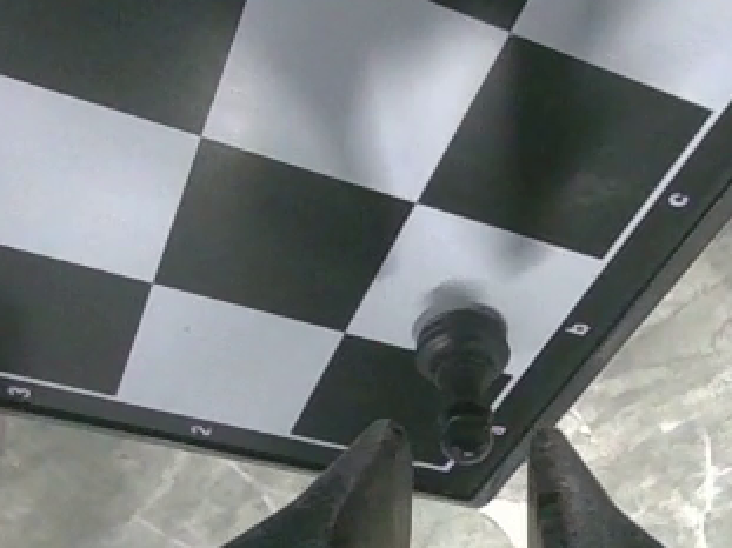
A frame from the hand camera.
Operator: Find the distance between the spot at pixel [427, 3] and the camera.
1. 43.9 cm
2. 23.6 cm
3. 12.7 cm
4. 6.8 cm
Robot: 3. 12.7 cm
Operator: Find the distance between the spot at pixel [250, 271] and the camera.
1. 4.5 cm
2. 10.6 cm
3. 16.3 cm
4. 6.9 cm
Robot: 3. 16.3 cm
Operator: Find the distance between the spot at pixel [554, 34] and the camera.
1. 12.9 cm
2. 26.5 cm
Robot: 1. 12.9 cm
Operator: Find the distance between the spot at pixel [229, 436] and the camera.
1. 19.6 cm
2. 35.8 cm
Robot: 1. 19.6 cm
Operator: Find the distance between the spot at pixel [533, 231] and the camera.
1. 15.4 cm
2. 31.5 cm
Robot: 1. 15.4 cm
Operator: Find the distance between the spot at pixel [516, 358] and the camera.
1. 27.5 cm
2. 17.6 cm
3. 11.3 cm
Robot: 2. 17.6 cm
